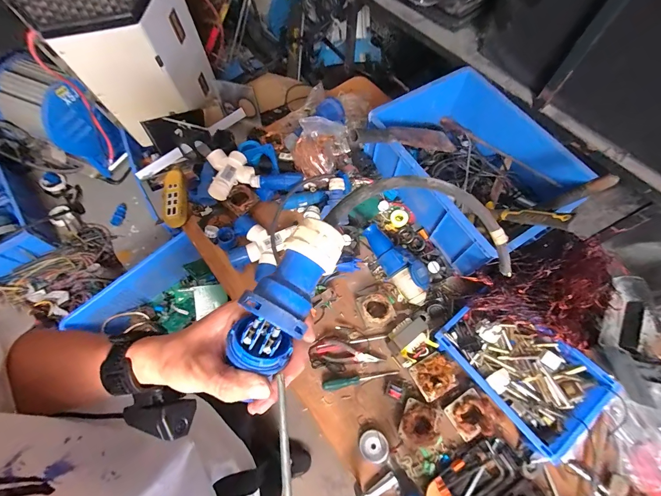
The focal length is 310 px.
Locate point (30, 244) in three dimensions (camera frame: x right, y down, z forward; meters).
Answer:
(-1.383, -0.014, 1.450)

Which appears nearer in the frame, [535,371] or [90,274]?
[535,371]

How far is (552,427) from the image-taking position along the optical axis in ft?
2.070

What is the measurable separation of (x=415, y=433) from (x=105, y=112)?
1.678 meters

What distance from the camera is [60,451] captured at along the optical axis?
27.9cm

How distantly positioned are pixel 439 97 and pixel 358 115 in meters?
0.273

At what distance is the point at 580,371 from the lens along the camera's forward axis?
66.0 centimetres

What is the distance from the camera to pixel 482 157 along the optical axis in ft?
3.007

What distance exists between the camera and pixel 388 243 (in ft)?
2.633

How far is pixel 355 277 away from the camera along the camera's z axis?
0.845 metres

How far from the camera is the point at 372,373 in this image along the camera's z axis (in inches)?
29.38

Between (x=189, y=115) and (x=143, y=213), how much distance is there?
0.655 m

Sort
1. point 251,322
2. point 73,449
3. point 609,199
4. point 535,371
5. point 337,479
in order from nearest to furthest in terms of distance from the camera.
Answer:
point 251,322
point 73,449
point 535,371
point 609,199
point 337,479

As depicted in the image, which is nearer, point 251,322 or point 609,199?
point 251,322

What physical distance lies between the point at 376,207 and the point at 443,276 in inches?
10.27

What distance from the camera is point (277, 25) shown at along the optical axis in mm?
1855

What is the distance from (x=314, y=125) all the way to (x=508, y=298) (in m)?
0.608

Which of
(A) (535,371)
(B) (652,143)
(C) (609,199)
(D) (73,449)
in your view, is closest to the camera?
(D) (73,449)

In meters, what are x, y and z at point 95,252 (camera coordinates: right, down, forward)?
(-1.182, 0.024, 1.581)

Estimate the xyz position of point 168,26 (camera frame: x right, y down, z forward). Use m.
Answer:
(-0.577, -0.789, 1.125)

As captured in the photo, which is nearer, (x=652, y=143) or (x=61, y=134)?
(x=652, y=143)

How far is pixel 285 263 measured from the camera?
214 mm

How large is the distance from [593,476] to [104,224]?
2139 millimetres
